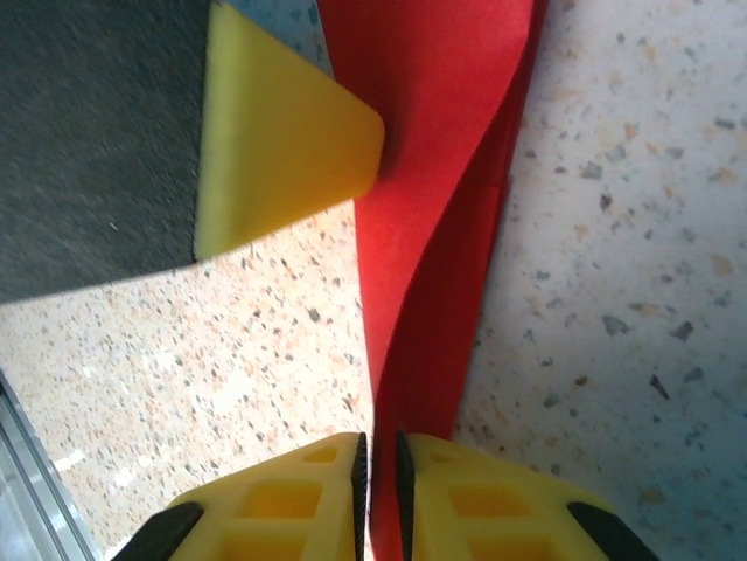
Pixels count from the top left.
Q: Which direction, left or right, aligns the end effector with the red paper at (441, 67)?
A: right
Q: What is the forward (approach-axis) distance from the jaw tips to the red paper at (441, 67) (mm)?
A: 29
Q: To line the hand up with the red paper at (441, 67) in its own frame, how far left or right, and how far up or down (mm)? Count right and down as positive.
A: (11, -71)
